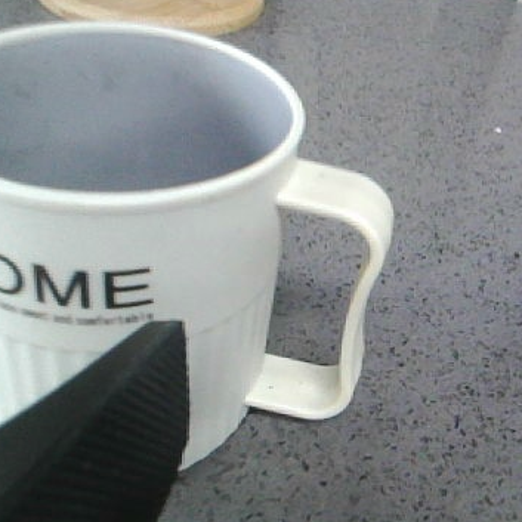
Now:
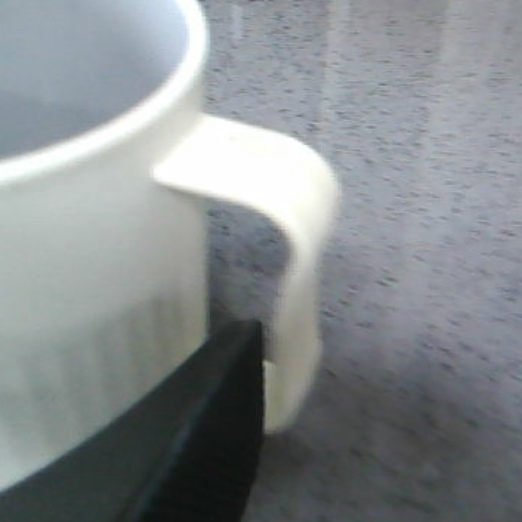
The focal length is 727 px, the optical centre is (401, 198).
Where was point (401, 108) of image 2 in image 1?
out of view
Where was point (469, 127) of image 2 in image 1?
out of view
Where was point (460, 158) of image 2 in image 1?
out of view
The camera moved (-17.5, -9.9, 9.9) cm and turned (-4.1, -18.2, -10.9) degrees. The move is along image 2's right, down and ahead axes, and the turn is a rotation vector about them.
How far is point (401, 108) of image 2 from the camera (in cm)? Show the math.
Match in image 1: out of view, so can't triangulate
Depth by eye ≈ 28.8 cm
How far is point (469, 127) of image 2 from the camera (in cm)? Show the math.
Match in image 1: out of view, so can't triangulate
Depth by eye ≈ 28.3 cm
